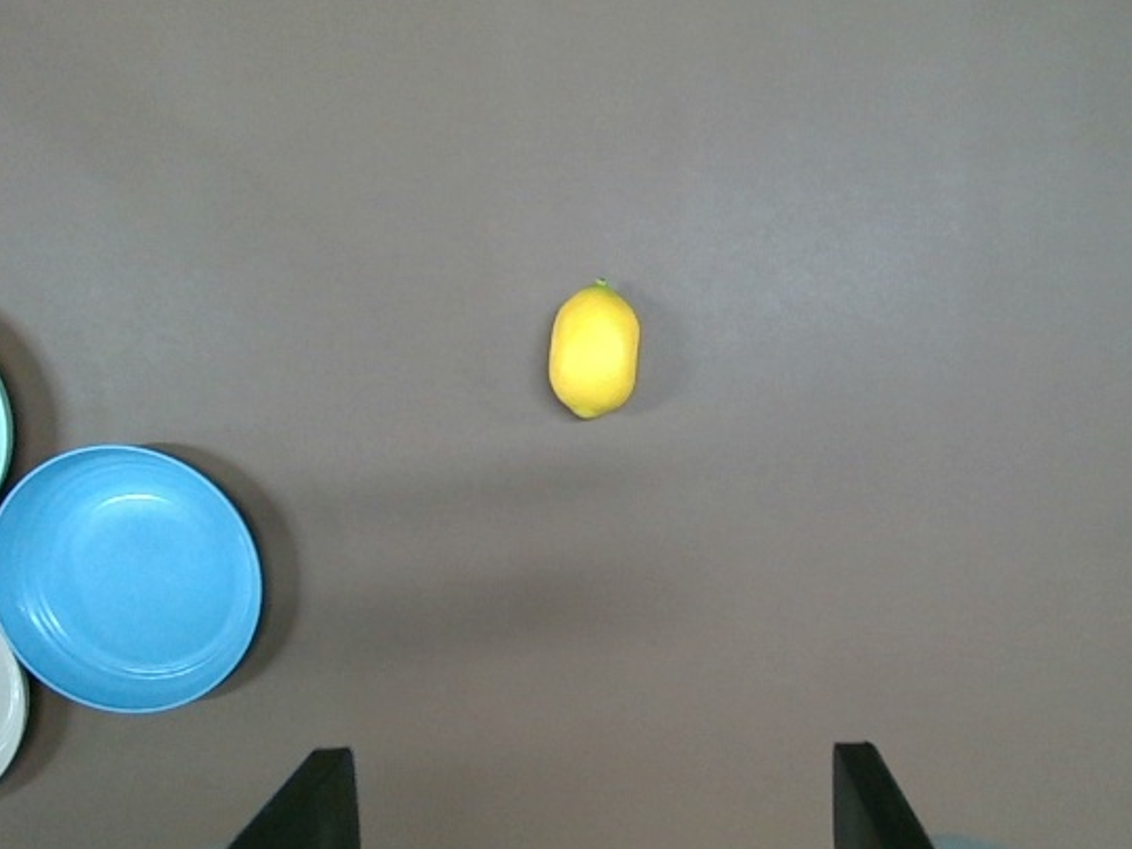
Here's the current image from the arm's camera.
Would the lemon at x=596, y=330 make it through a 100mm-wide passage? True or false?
true
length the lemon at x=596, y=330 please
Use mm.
about 88mm
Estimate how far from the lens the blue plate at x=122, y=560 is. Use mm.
about 589mm
